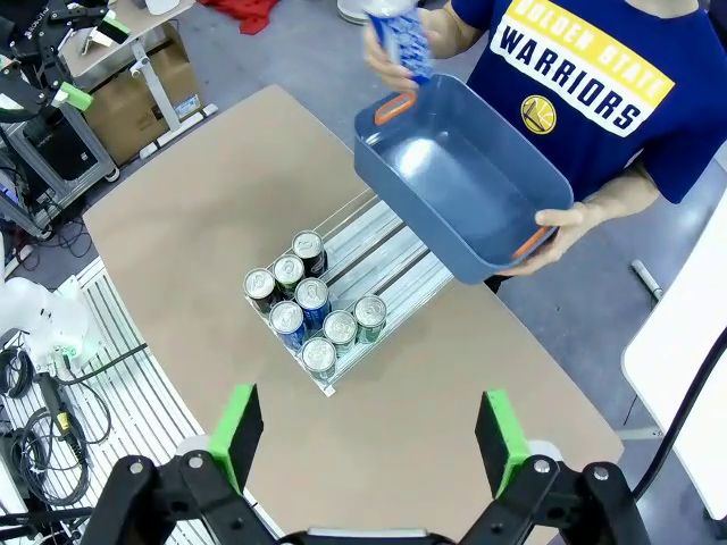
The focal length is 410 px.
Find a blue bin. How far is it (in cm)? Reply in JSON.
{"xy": [468, 182], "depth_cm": 60.3}
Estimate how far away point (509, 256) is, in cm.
54.6
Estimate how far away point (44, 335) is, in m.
0.718
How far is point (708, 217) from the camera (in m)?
1.918
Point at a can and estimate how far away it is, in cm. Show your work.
Position in the image: (286, 315)
Opposite edges: (274, 328), (303, 323)
Size in the image = √((303 - 274)² + (328 - 323)²) = 29 px
True size ≈ 4.5 cm
Distance = focal length · true size / size in the image = 410 · 4.5 / 29 = 63.6 cm
